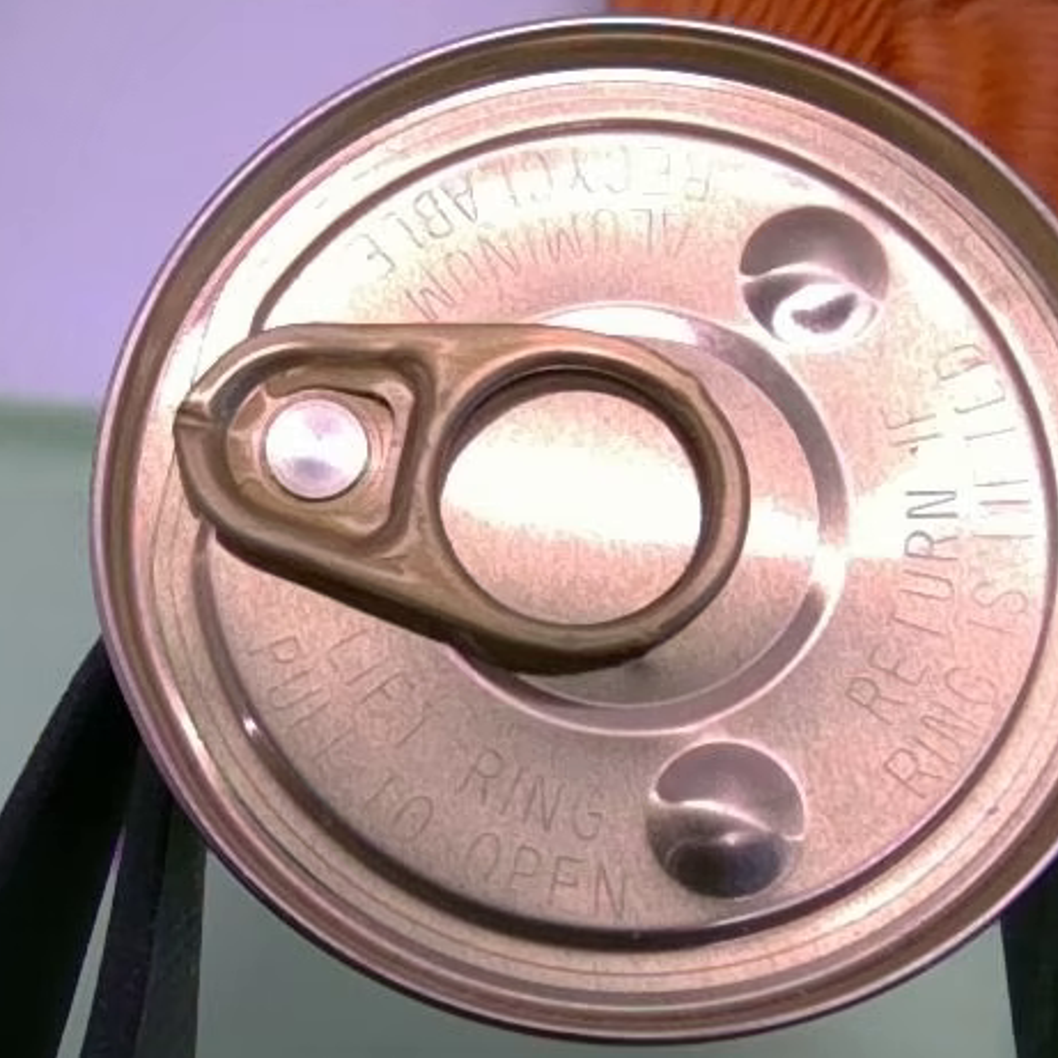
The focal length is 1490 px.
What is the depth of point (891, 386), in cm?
10.1
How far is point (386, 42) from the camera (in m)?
0.364
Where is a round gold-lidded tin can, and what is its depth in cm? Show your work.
Position in the image: (629, 464)
Endpoints: (632, 21), (632, 1038)
Apparent size = 1038 − 21 = 1017 px
Physical size ≈ 7.0 cm
Distance = focal length × physical size / apparent size = 1490 × 7.0 / 1017 = 10.3 cm
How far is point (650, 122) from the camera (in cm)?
10.5
